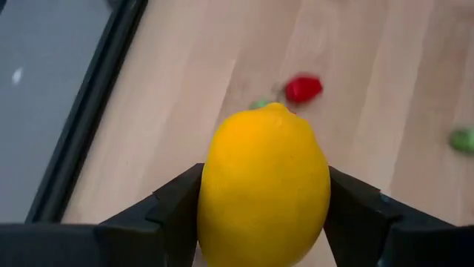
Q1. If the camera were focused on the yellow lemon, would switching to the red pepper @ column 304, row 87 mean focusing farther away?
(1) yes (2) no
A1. (1)

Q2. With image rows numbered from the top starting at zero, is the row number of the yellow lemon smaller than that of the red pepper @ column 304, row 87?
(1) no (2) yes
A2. (1)

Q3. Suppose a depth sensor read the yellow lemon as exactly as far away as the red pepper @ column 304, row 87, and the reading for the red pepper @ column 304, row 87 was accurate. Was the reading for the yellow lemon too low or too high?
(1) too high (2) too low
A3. (1)

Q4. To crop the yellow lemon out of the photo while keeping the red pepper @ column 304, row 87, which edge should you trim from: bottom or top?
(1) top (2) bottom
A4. (2)

